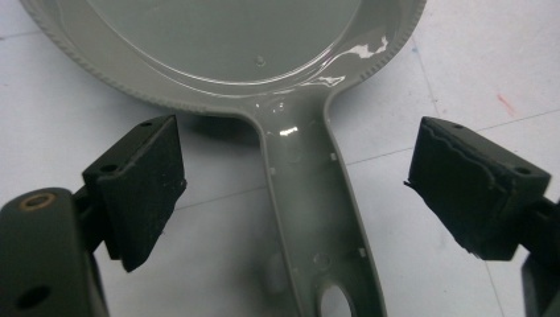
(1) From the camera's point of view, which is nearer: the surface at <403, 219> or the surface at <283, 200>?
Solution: the surface at <283, 200>
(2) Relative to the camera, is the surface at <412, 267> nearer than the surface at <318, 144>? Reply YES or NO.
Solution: NO
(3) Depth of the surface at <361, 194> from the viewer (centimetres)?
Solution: 13.1 cm
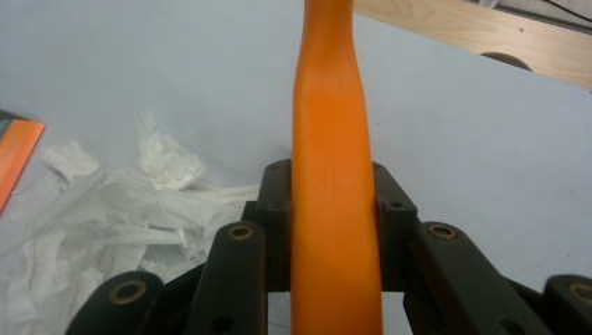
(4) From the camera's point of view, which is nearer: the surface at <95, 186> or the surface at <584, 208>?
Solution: the surface at <95, 186>
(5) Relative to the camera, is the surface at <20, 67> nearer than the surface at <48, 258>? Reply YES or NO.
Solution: NO
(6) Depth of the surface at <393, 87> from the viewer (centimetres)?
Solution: 21.5 cm
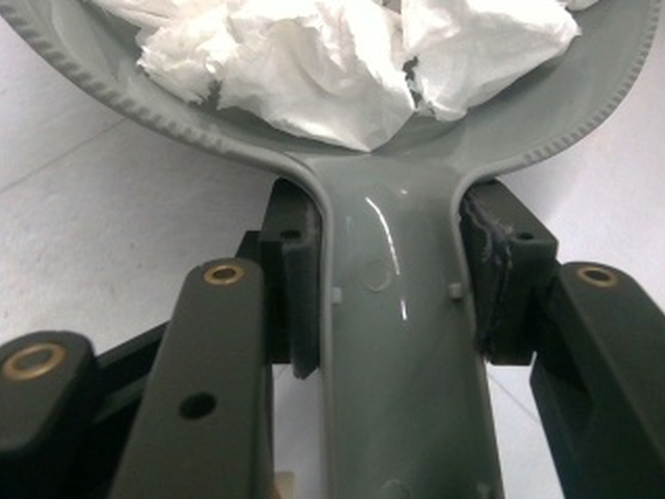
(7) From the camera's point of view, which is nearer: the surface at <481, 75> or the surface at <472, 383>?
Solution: the surface at <472, 383>
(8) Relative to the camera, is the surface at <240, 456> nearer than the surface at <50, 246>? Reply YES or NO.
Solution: YES
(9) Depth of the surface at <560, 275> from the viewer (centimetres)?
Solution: 7.3 cm
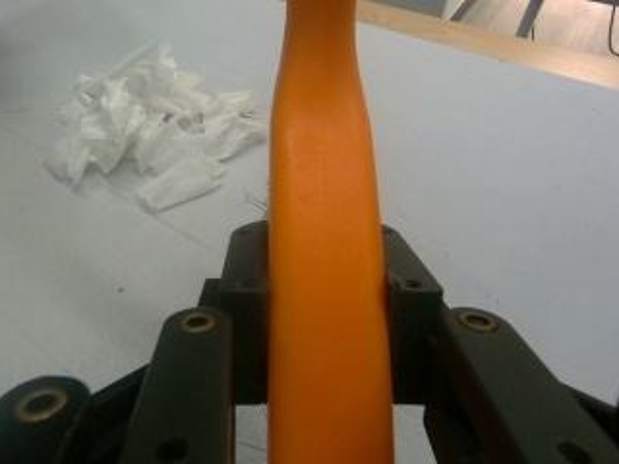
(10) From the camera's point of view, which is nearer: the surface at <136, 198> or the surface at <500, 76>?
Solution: the surface at <136, 198>
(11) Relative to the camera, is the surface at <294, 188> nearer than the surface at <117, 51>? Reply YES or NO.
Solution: YES
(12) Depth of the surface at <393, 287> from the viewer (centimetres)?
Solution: 8.0 cm
